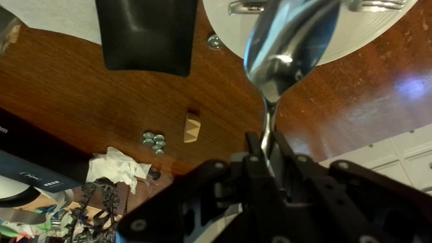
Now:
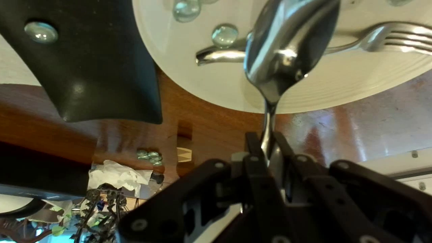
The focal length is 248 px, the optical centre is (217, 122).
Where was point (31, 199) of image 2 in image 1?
[27, 186]
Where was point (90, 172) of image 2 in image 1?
[91, 162]
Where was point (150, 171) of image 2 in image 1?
[148, 165]
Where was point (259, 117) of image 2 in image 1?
hidden
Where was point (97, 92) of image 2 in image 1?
[142, 39]
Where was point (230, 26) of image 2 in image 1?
out of view
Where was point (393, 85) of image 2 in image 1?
[369, 40]
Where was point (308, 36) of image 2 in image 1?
moved
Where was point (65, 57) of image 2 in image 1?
[127, 1]
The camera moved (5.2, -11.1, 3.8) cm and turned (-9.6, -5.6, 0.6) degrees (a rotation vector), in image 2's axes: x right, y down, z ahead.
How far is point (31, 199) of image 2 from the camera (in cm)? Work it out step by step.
In image 1: (27, 186)
Lens distortion: small
Without the rotation = (27, 186) rotated by (9.6, 5.6, -0.6) degrees = (68, 142)
Shift in y = 142 − 199 = -57 px
Pixels from centre = 142 − 122 = 20 px
Depth = (focal length × move down − pixels from centre × move ahead) ÷ shift = (248 × (-11.1) − 20 × 3.8) ÷ (-57) = (-2752.8 − 76) ÷ (-57) = -2828.8 ÷ (-57) = 49.6 cm
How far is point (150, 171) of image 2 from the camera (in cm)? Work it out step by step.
In image 1: (148, 165)
Lens distortion: small
Without the rotation = (148, 165) rotated by (9.6, 5.6, -0.6) degrees = (175, 123)
Shift in y = 123 − 171 = -48 px
Pixels from centre = 123 − 122 = 1 px
Depth = (focal length × move down − pixels from centre × move ahead) ÷ shift = (248 × (-11.1) − 1 × 3.8) ÷ (-48) = (-2752.8 − 3.8) ÷ (-48) = -2756.6 ÷ (-48) = 57.4 cm
